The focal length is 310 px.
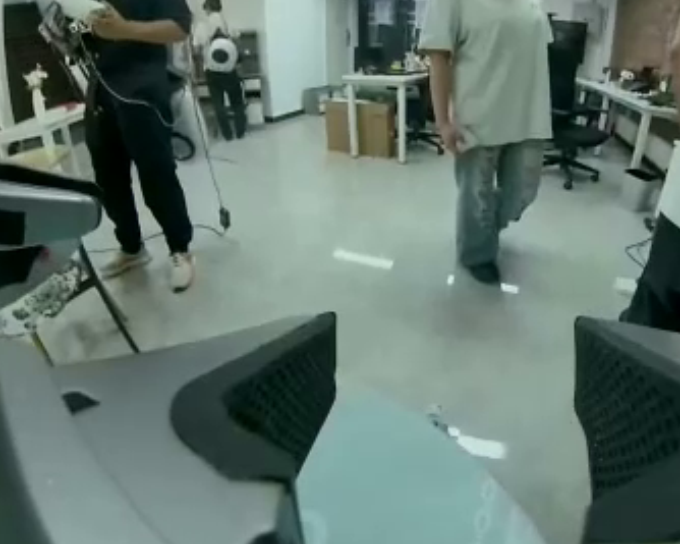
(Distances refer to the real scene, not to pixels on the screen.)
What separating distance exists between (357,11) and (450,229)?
518.5 cm

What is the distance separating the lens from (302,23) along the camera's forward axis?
371.8cm

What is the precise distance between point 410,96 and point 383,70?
0.385 m

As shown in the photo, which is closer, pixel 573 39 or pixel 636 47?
pixel 636 47

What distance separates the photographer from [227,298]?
147.9 centimetres

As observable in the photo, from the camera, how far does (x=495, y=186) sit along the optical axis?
109.0 centimetres

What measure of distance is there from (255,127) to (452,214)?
324.7 centimetres

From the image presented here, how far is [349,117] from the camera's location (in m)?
2.528

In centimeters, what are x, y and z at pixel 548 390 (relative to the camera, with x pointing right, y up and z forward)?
(61.9, -42.5, 85.7)

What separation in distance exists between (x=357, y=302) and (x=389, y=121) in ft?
5.954

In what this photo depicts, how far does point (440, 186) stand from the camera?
2097mm

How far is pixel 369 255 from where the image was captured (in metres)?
1.587

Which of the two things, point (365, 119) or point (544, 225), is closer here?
point (544, 225)

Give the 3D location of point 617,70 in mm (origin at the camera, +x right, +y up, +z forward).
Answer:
(3661, 2601, 2379)

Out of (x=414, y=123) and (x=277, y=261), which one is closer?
(x=277, y=261)

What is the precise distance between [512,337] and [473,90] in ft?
2.965

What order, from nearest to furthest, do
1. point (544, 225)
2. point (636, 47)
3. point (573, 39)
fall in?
point (544, 225) < point (636, 47) < point (573, 39)

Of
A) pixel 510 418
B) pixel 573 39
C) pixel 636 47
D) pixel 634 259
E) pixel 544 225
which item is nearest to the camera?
pixel 510 418

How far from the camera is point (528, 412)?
0.832 metres

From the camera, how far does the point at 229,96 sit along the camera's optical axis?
3228mm

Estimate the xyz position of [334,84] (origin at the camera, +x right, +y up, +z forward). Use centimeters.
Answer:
(-27.4, 318.4, 485.8)

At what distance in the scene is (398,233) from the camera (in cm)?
169.9

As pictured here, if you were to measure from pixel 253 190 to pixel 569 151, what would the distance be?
2546 millimetres
